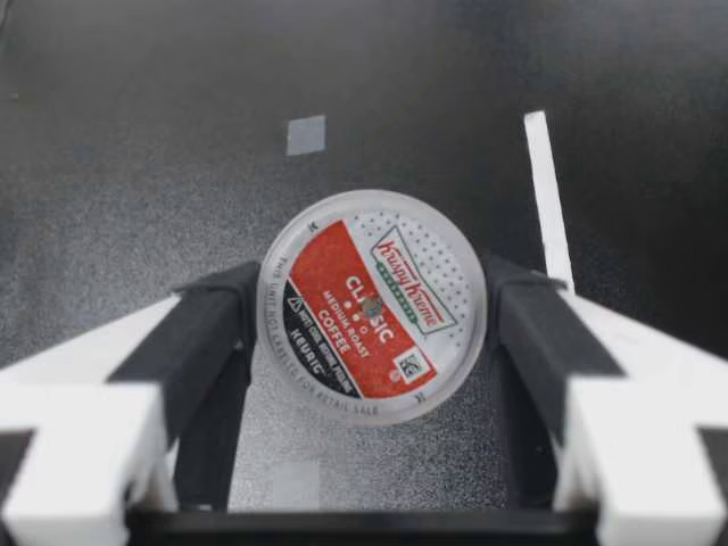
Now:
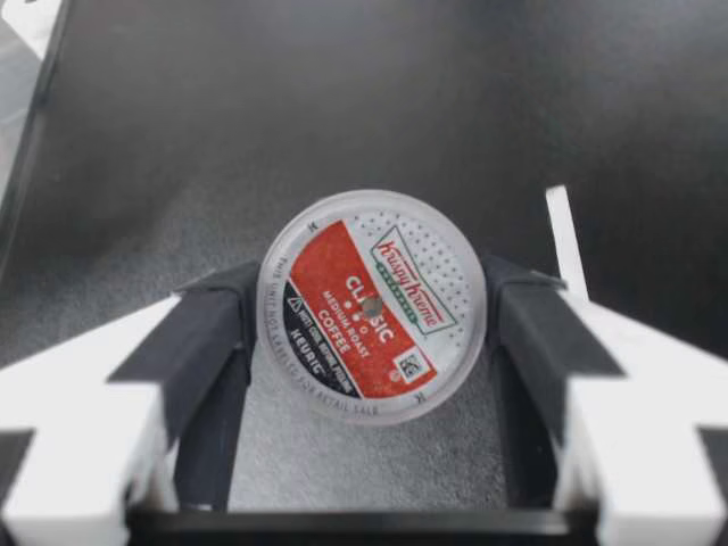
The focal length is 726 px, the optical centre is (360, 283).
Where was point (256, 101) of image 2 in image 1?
[225, 17]
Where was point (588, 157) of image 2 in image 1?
[568, 78]
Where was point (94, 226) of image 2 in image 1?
[52, 144]
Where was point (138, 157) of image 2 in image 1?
[99, 73]
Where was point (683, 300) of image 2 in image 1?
[659, 223]
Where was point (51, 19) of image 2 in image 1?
out of view
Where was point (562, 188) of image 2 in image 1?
[540, 109]
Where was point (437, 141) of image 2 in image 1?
[413, 60]
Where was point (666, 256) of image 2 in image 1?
[643, 179]
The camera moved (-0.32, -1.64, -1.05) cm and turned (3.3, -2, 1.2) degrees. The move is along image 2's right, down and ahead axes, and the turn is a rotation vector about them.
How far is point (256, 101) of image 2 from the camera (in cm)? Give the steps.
Match in image 1: (225, 17)
Lens distortion: small
With the camera's turn undone = (225, 17) rotated by (-3.3, 2, -1.2) degrees = (248, 67)
Parallax in y = 67 − 101 = -34 px
Pixels from centre = 67 − 283 = -216 px
Depth = (focal length × move down − pixels from centre × move ahead) / parallax = (726 × (-1.64) − (-216) × (-1.05)) / (-34) = (-1190.64 − 226.8) / (-34) = -1417.44 / (-34) = 41.7 cm
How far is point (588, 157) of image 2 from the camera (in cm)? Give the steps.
Match in image 1: (568, 78)
Lens distortion: small
With the camera's turn undone = (568, 78) rotated by (-3.3, 2, -1.2) degrees = (589, 116)
Parallax in y = 116 − 157 = -41 px
Pixels from centre = 116 − 283 = -167 px
Depth = (focal length × move down − pixels from centre × move ahead) / parallax = (726 × (-1.64) − (-167) × (-1.05)) / (-41) = (-1190.64 − 175.35) / (-41) = -1365.99 / (-41) = 33.3 cm
